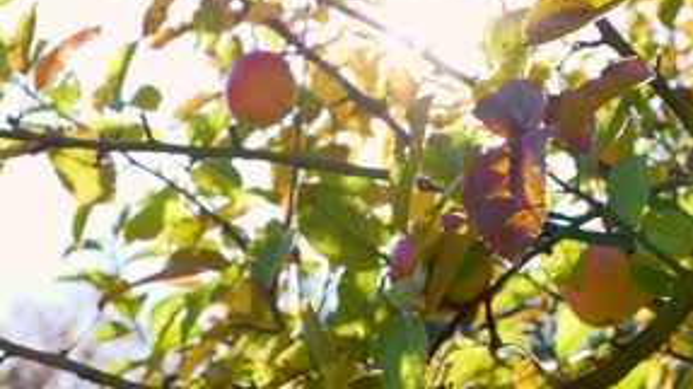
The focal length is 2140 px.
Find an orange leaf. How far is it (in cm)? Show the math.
Pixel: (508, 194)
Endpoints: (501, 254), (517, 138)
Size in pixels = √((517 − 501)² + (254 − 138)²) = 117 px
Real size ≈ 6.3 cm
Distance from the camera = focal length × real size / size in pixels = 2140 × 6.3 / 117 = 115.2 cm
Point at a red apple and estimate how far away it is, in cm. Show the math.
Pixel: (604, 288)
Endpoints: (604, 247), (604, 324)
Size in pixels = 324 − 247 = 77 px
Real size ≈ 5.4 cm
Distance from the camera = focal length × real size / size in pixels = 2140 × 5.4 / 77 = 150.1 cm
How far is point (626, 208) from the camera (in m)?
1.185
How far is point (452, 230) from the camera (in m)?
1.243
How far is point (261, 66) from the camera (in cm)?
176.2
